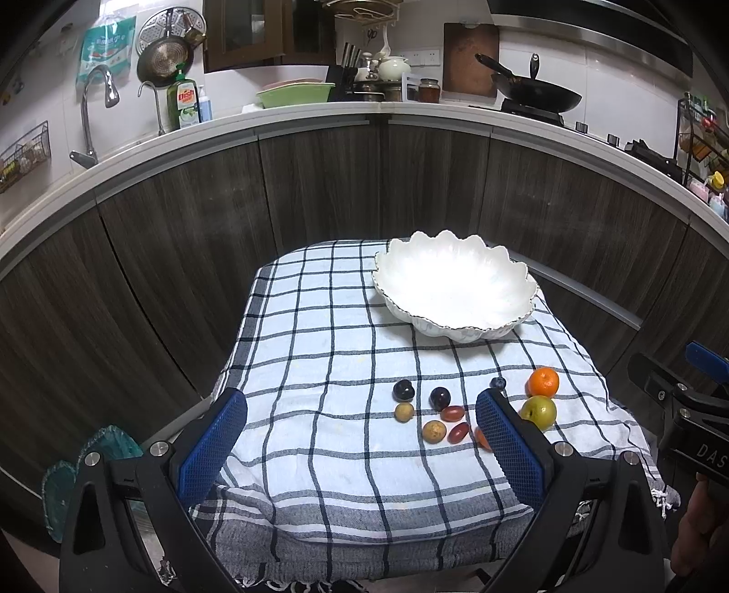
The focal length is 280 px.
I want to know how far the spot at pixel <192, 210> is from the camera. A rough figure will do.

51 cm

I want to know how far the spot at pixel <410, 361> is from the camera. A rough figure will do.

39 cm

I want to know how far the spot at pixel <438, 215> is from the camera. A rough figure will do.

84 cm

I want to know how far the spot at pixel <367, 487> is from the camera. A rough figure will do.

25 cm

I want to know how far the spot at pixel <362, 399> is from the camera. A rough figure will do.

34 cm

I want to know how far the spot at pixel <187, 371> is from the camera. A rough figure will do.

66 cm

